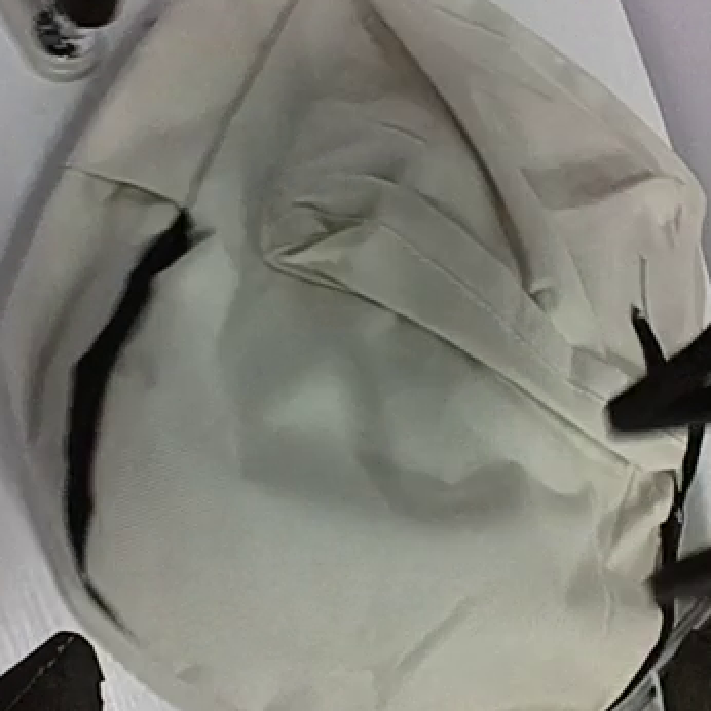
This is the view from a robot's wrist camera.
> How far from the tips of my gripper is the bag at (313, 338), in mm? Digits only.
162
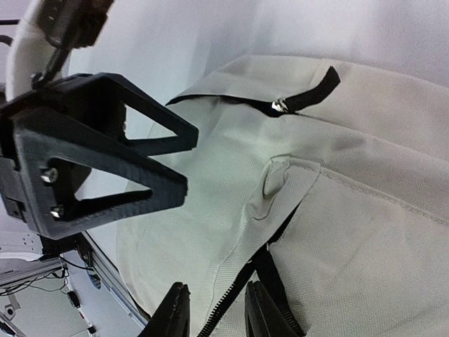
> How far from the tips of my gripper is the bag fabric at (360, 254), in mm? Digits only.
70
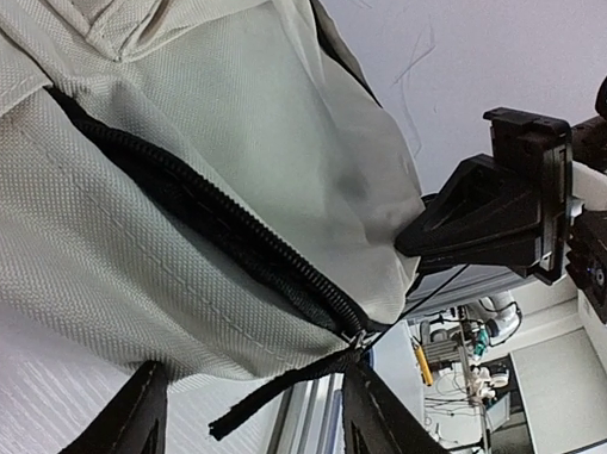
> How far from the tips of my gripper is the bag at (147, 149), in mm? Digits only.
63
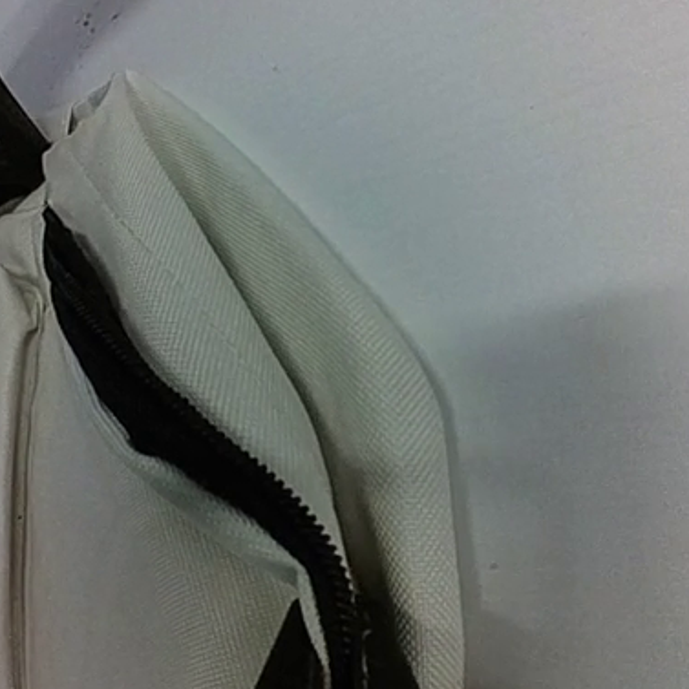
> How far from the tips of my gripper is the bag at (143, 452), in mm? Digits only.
65
